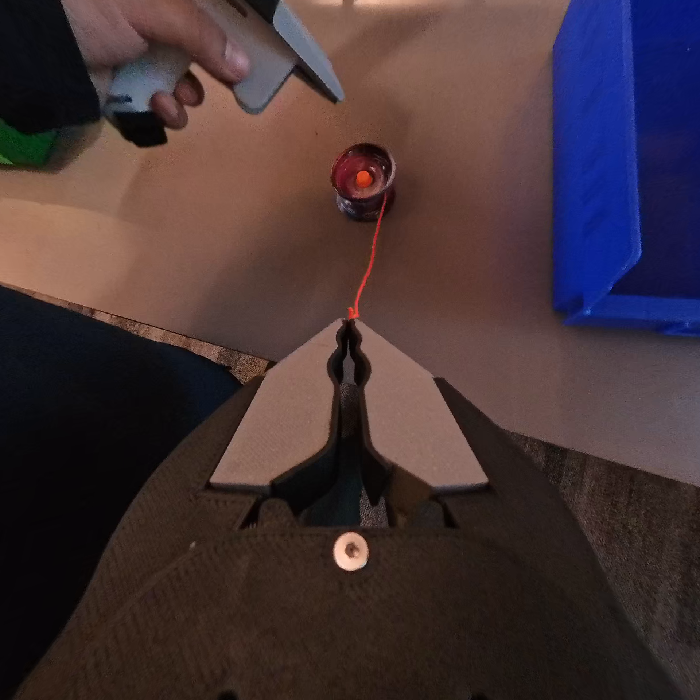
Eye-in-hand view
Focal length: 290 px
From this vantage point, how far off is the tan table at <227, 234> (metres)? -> 0.296 metres.
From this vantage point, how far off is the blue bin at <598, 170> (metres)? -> 0.185 metres.
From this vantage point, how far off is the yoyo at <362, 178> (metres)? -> 0.257 metres.
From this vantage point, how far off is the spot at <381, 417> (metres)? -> 0.081 metres.
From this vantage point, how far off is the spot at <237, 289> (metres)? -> 0.285 metres.
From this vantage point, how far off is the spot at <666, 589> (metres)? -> 0.810 metres.
